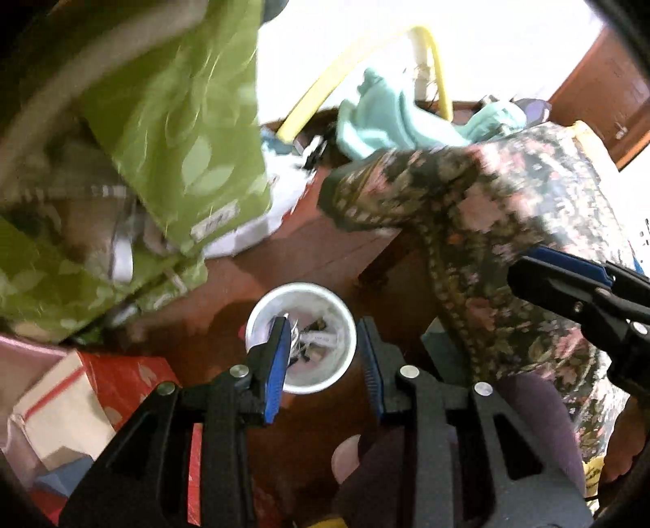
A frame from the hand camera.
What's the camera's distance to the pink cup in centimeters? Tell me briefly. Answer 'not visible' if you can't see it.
not visible
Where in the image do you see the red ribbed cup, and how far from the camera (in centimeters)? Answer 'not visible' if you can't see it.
not visible
